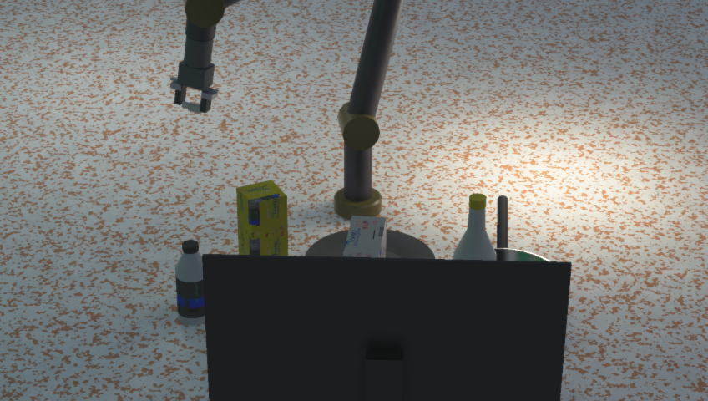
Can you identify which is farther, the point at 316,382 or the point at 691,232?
the point at 691,232

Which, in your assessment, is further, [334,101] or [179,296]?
[334,101]

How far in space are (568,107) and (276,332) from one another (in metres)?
1.623

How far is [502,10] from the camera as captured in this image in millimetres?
4237

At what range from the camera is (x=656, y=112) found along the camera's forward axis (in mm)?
3648

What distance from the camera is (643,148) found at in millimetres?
3475

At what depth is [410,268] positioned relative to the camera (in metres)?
2.176

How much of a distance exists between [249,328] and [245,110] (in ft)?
4.821

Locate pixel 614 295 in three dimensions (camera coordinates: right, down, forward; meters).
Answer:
(0.502, 0.182, 2.913)

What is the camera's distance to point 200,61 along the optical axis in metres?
2.972

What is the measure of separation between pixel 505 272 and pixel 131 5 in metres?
2.338

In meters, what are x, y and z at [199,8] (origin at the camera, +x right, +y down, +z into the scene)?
(-0.297, -0.368, 2.905)

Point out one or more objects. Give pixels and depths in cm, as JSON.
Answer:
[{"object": "box", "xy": [262, 220], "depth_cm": 283.3}]

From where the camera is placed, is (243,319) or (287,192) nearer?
(243,319)

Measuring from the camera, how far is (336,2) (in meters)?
4.287

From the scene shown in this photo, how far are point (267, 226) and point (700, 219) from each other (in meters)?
0.952

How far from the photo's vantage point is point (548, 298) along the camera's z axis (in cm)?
219.2

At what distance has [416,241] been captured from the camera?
3053 mm
